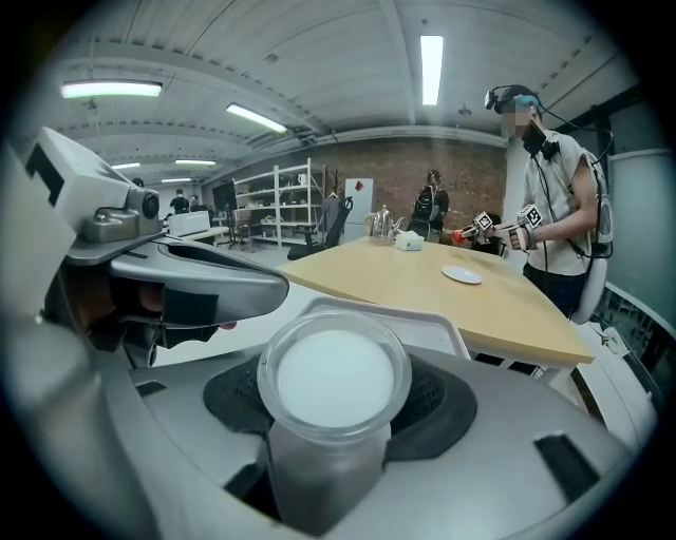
> What's the camera's distance to the tan wooden tabletop seen at x=445, y=291 in meters? Answer in a sentence.
It's about 0.408 metres away.
> please estimate depth for the small white plate seen at x=463, y=275
In meters, please. Tell me briefly.
Around 0.506 metres.
> Estimate how far the tan wooden tabletop seen at x=445, y=291 lies from the small white plate seen at x=463, y=275 in the physical scene. In meters, please. Answer in a sentence.
It comes to 0.190 metres.
> Give me the range from the camera to the spot at x=241, y=153. In meters, please. Answer in a sentence.
It's roughly 3.898 metres from the lens.
> Identify the one closer to the camera: the spot at x=212, y=181 or the spot at x=353, y=176. Answer in a sentence.
That's the spot at x=353, y=176.
> Give me the difference in range between the spot at x=411, y=247 and the spot at x=413, y=270, the first being farther. In meters, please. Tell me briefly.
Around 0.263 metres, I think.
